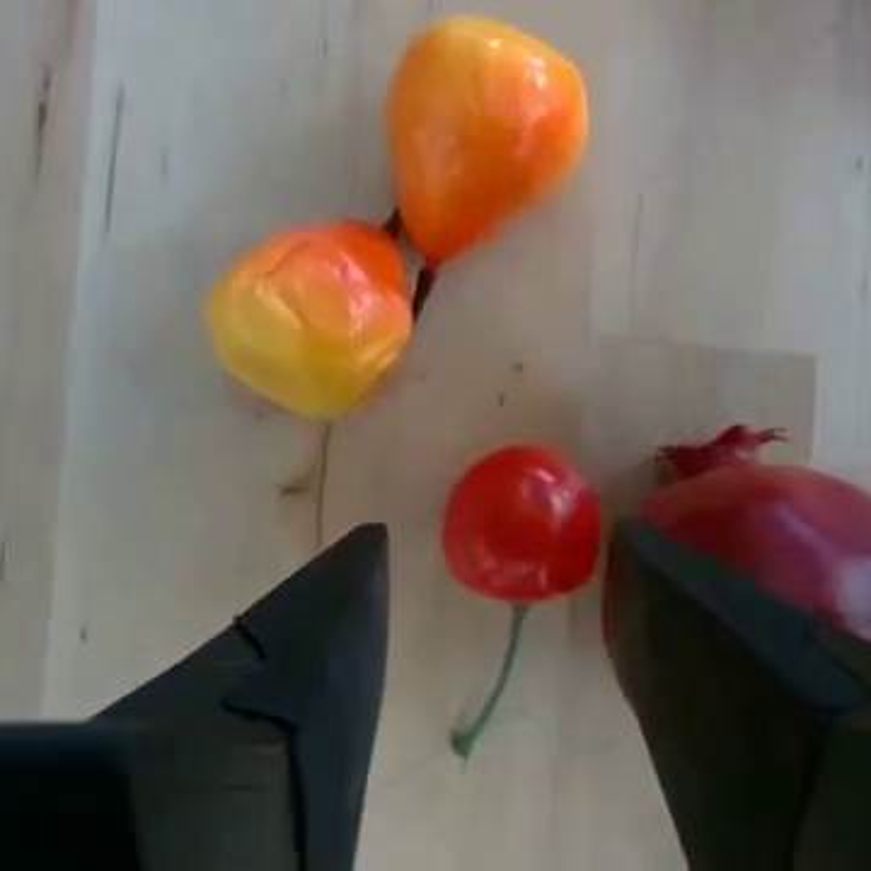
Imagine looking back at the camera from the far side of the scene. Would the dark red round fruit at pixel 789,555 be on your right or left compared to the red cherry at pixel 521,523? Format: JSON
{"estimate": "left"}
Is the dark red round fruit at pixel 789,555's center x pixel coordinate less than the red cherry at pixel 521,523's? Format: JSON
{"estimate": "no"}
